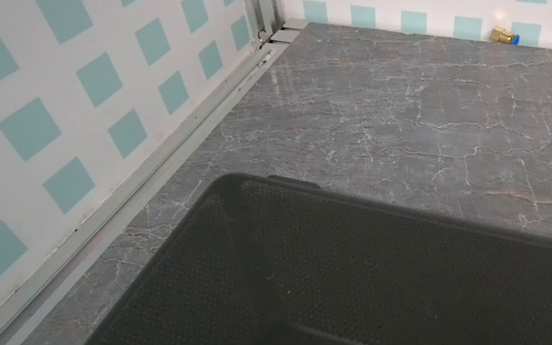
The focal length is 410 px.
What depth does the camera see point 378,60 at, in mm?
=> 375 millimeters
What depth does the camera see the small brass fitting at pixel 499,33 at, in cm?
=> 37.9 centimeters
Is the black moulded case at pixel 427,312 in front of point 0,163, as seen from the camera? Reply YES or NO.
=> YES
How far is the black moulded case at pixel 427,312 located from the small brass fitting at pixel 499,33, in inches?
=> 13.8 inches
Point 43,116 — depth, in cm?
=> 33.4 centimeters
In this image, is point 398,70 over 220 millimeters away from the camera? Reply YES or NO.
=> YES
